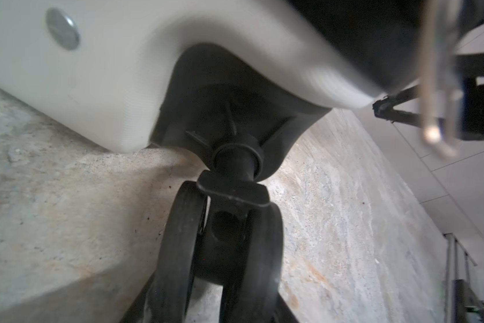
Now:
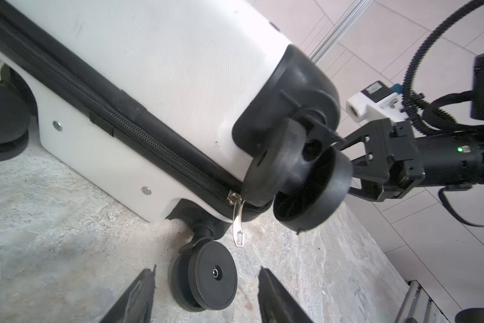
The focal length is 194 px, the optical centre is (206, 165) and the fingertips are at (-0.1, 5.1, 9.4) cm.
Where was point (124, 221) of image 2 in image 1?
[50, 167]
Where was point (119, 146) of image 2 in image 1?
out of view
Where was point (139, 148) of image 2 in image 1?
out of view
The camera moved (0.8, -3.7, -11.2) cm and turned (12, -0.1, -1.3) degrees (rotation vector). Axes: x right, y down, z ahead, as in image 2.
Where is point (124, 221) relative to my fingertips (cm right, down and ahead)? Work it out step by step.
In image 1: (50, 167)
Lens distortion: small
With the camera's turn undone = (50, 167) rotated by (-12, 0.1, 1.3) degrees = (47, 205)
Shift in x = 47 - 124 = -77 px
Pixels from centre = 47 - 206 = -159 px
Depth = (focal length * move right - pixels from centre * move ahead) / shift = (194 * 0.8 - (-159) * (-11.2)) / (-77) = (155.2 - 1780.8) / (-77) = -1625.6 / (-77) = 21.1 cm
Right of the camera ~ -8.9 cm
Down from the camera ~ 5.6 cm
From the fingertips = (right, down, depth) - fingertips = (-8.9, 5.6, 21.1) - (-0.1, 5.1, 9.4) = (-8.8, 0.5, 11.7) cm
Is that point where the fingertips would close? no
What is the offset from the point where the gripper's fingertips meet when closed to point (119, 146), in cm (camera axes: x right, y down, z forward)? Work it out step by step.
In image 1: out of view, so can't triangulate
Estimated depth ~ 16.8 cm
Right of the camera = (x - centre x) * depth / focal length = (119 - 206) * 16.8 / 194 = -7.5 cm
Down from the camera = (y - centre y) * depth / focal length = (146 - 165) * 16.8 / 194 = -1.6 cm
From the fingertips = (right, down, depth) - fingertips = (-7.5, -1.6, 16.8) - (-0.1, 5.1, 9.4) = (-7.4, -6.7, 7.4) cm
Is that point where the fingertips would close? no
